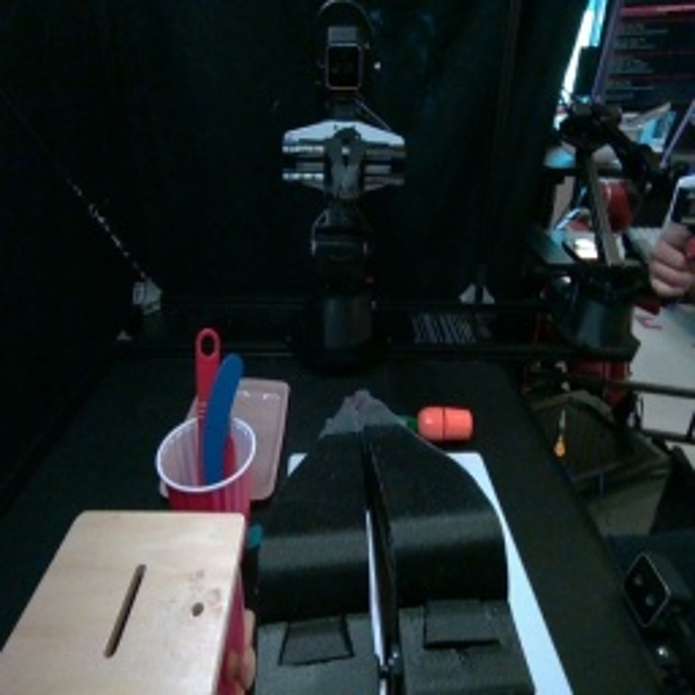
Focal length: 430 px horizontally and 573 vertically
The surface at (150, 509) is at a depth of 47 cm.
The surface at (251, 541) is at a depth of 42 cm.
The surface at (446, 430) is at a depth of 56 cm.
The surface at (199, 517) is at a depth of 32 cm.
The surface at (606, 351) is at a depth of 72 cm.
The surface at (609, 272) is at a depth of 70 cm.
